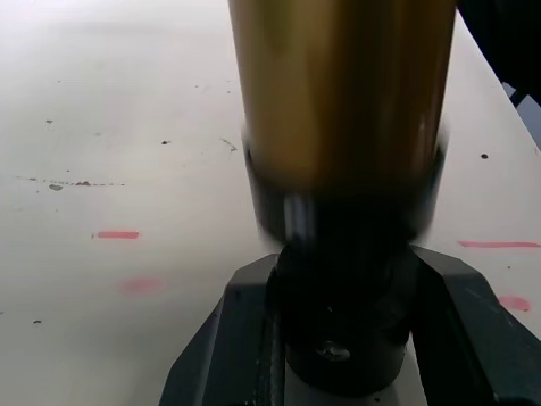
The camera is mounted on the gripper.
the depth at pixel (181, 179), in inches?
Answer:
5.3
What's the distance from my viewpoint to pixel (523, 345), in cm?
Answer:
6.0
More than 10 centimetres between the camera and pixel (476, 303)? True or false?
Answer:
false
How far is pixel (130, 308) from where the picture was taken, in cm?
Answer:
10.2
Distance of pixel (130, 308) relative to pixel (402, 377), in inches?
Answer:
2.4
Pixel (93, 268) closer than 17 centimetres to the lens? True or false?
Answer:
true
